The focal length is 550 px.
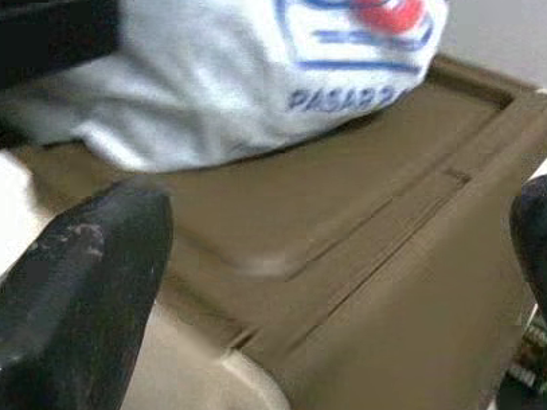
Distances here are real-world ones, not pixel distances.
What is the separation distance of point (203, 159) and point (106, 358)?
0.229 m

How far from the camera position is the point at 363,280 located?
244 mm

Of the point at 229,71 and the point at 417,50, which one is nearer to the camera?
the point at 229,71

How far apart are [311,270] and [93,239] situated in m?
0.182

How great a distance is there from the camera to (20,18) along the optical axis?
7.81 inches

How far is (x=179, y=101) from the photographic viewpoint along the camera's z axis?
27.9 cm

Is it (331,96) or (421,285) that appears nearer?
(421,285)

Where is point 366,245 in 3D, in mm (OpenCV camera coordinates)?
(45, 20, 268)

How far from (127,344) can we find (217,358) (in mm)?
128

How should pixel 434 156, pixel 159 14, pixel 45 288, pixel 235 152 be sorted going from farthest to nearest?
pixel 434 156
pixel 235 152
pixel 159 14
pixel 45 288

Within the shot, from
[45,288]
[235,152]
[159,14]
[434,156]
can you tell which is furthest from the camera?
[434,156]

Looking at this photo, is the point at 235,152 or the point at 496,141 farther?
the point at 496,141

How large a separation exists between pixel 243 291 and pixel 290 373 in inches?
1.65

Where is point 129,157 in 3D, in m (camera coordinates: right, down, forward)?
(-0.077, -0.025, 0.297)

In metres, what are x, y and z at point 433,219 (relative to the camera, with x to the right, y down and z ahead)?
(0.085, 0.008, 0.287)

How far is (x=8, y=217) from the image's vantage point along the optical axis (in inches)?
9.03

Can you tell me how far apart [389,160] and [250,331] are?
0.179 m

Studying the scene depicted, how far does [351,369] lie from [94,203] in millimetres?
174

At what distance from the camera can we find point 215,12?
0.854 ft

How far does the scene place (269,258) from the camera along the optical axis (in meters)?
0.254

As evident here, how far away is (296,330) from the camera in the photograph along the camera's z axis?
0.708 feet

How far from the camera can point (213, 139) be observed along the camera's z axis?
291 millimetres

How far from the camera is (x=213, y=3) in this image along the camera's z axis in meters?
0.259
